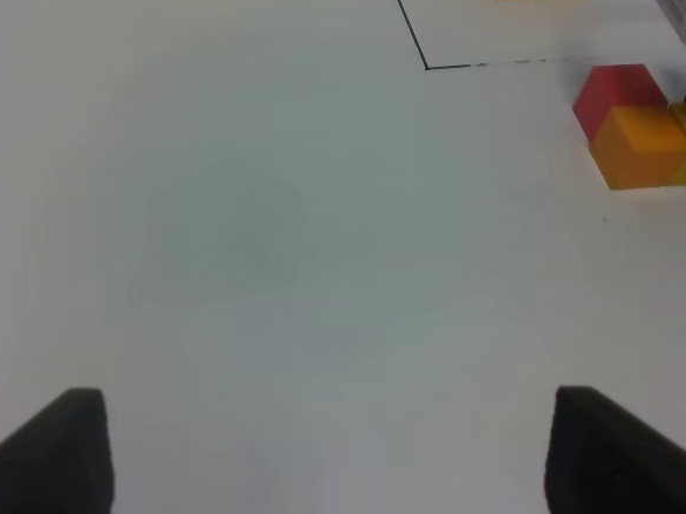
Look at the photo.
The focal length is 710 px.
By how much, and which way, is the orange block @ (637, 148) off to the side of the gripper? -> Right: 0.201 m
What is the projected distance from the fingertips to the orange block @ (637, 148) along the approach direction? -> 0.337 m
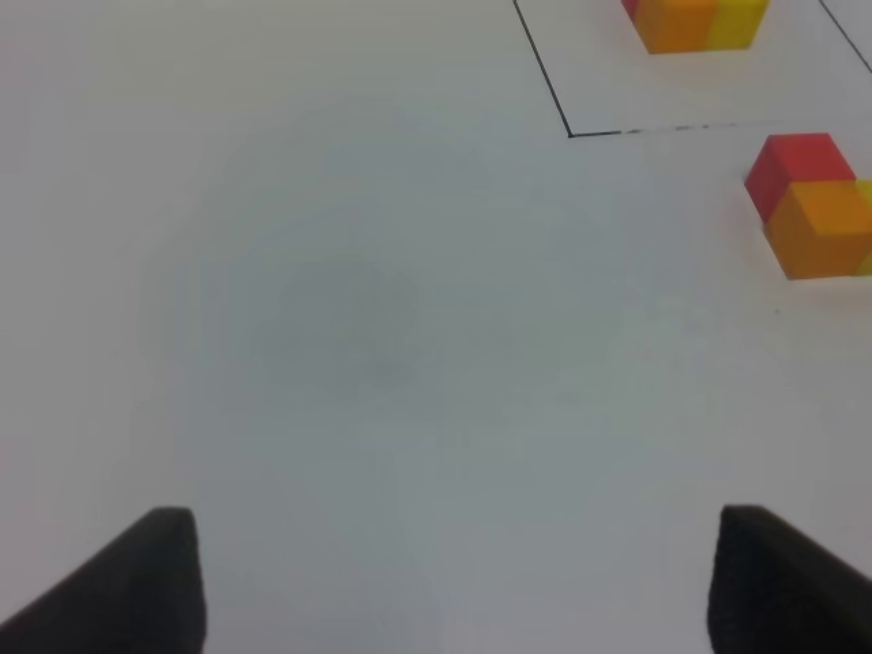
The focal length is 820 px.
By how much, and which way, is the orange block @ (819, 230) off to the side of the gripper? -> Right: 0.203 m
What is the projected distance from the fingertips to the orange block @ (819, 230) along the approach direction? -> 0.335 m
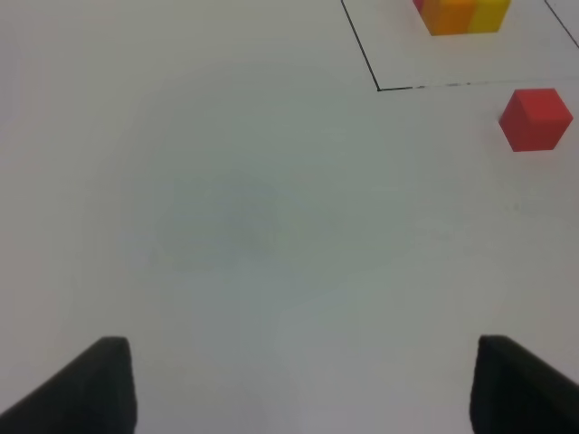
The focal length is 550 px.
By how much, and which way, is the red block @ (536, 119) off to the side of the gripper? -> Right: 0.205 m
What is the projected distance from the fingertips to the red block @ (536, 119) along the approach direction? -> 0.365 m
